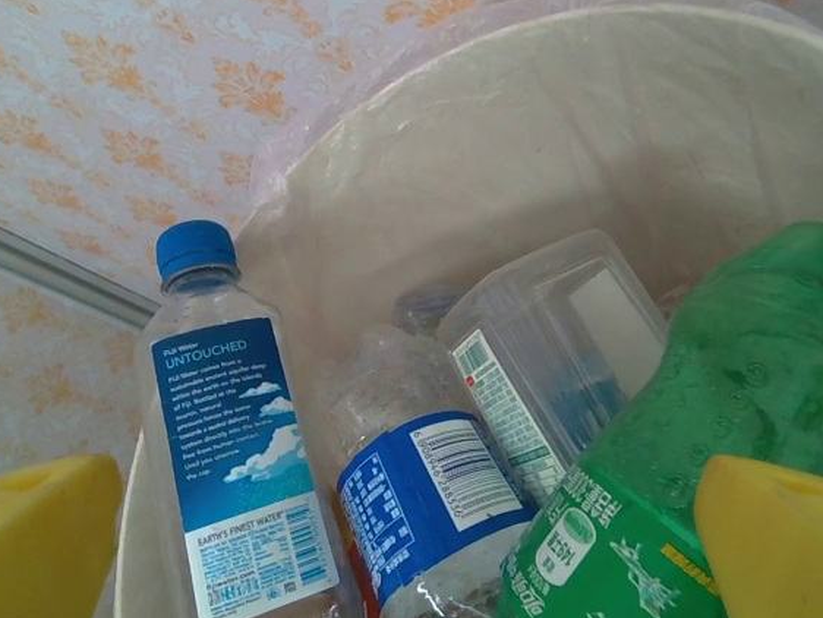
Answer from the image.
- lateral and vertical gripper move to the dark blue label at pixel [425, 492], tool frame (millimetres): right 4; down 59
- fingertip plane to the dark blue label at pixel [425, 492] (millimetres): 52
